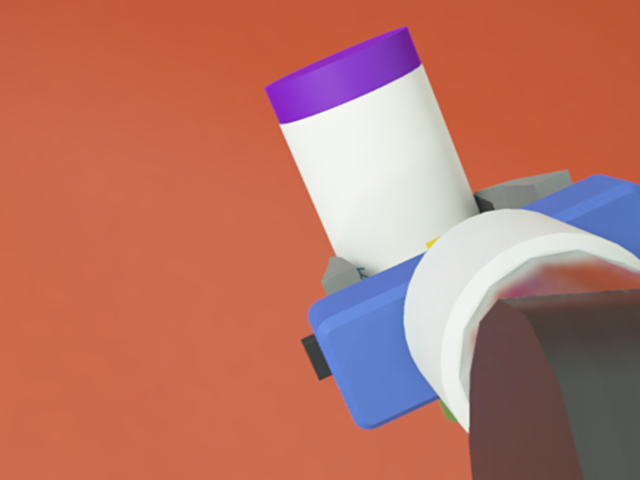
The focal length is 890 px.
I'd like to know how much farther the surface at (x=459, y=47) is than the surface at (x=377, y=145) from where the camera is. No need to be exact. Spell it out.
One hundred sixty-three centimetres.

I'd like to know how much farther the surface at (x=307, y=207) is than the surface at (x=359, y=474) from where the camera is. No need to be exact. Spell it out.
Twenty-nine centimetres.

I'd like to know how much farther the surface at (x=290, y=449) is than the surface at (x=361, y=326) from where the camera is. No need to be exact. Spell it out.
One hundred nineteen centimetres.

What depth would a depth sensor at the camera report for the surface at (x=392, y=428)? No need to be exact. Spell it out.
One hundred forty-seven centimetres.

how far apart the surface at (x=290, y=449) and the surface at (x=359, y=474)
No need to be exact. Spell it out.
Twelve centimetres.

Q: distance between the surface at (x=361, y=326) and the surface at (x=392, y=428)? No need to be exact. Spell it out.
One hundred twenty-six centimetres.

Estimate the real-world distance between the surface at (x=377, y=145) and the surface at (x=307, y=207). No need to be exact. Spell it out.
One hundred thirty-nine centimetres.

